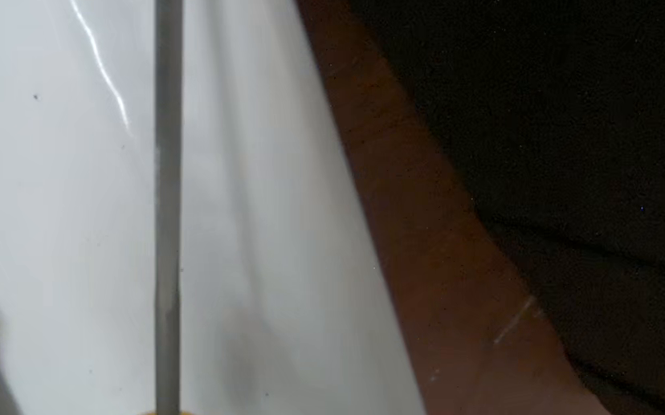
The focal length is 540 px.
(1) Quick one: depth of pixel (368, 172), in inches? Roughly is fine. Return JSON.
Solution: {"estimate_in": 7}
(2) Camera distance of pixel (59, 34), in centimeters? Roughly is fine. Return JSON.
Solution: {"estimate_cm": 11}
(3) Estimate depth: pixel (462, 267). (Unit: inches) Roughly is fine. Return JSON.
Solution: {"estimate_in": 8}
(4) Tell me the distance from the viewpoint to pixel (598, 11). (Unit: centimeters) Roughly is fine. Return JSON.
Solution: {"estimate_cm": 9}
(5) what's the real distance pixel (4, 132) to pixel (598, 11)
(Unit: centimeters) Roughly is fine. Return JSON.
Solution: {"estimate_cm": 11}
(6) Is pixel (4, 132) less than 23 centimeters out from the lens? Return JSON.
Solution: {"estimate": true}
